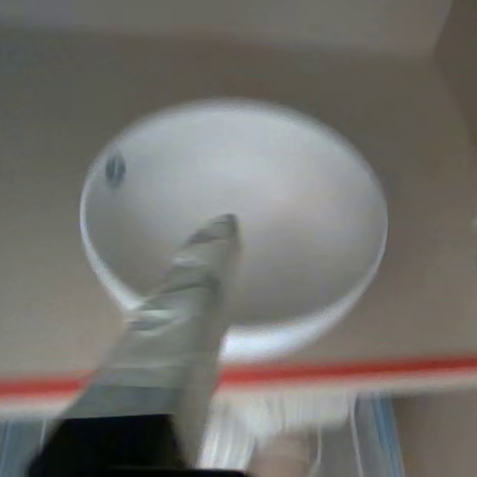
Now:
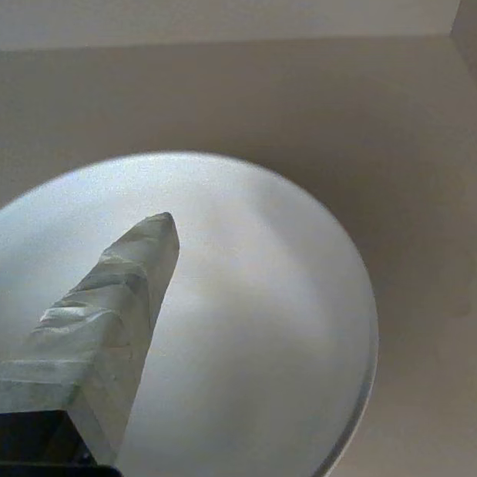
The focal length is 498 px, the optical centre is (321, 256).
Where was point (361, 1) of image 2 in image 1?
[367, 18]
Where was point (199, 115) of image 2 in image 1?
[238, 92]
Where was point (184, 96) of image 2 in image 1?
[225, 76]
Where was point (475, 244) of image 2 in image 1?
[445, 204]
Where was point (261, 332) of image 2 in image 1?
[296, 239]
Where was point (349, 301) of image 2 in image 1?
[365, 213]
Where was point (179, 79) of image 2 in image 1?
[221, 63]
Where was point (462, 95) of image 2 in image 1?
[441, 98]
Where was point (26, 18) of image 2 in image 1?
[100, 0]
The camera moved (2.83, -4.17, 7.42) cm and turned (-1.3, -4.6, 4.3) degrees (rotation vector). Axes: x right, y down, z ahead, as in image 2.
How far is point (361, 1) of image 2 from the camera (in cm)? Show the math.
Match in image 1: (367, 18)
Lens distortion: small
With the camera's turn undone = (367, 18) rotated by (1.3, 4.6, -4.3) degrees = (390, -3)
Shift in x = 390 - 361 = 29 px
Pixels from centre = 390 - 321 = 69 px
Depth = (focal length * move right - pixels from centre * move ahead) / shift = (498 * 2.83 - 69 * 7.42) / 29 = (1409.34 - 511.98) / 29 = 897.36 / 29 = 30.9 cm
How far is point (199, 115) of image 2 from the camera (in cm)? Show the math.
Match in image 1: (238, 92)
Lens distortion: small
With the camera's turn undone = (238, 92) rotated by (1.3, 4.6, -4.3) degrees = (266, 86)
Shift in x = 266 - 199 = 67 px
Pixels from centre = 266 - 321 = -55 px
Depth = (focal length * move right - pixels from centre * move ahead) / shift = (498 * 2.83 - (-55) * 7.42) / 67 = (1409.34 - (-408.1)) / 67 = 1817.44 / 67 = 27.1 cm
